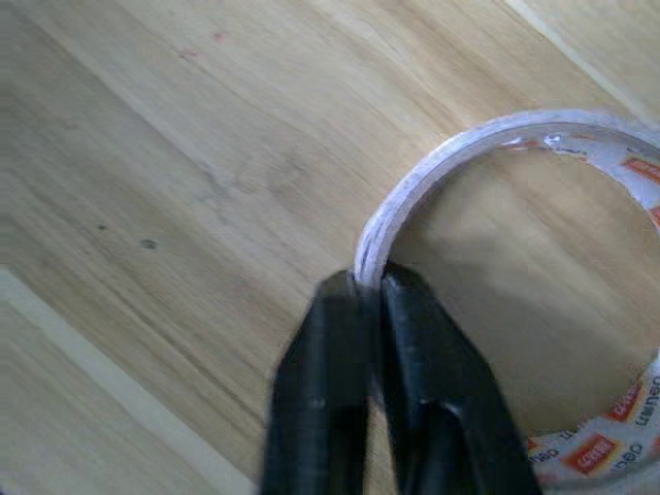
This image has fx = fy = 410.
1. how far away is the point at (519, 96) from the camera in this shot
Approximately 10.7cm.
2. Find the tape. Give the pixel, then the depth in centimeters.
(603, 455), 9.5cm
